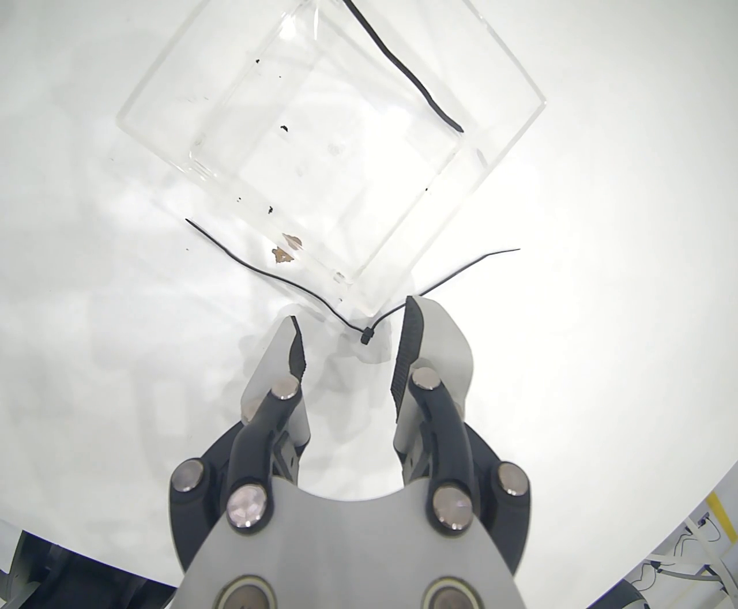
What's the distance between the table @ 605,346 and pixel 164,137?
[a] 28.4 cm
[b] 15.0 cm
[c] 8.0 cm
[a] 28.4 cm
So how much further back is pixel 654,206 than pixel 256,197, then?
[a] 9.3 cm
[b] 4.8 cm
[b] 4.8 cm
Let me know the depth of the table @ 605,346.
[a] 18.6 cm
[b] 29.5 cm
[a] 18.6 cm
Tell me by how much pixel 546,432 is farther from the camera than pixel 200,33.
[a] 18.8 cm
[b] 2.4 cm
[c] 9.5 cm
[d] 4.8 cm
[c] 9.5 cm
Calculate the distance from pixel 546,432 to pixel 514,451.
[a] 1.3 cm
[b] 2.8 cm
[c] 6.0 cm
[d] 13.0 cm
[b] 2.8 cm
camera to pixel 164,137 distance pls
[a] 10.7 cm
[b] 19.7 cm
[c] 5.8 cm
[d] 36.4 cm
[a] 10.7 cm
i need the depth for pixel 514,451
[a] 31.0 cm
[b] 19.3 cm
[b] 19.3 cm
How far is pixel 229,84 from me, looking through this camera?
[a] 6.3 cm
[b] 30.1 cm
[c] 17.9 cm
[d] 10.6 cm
[d] 10.6 cm
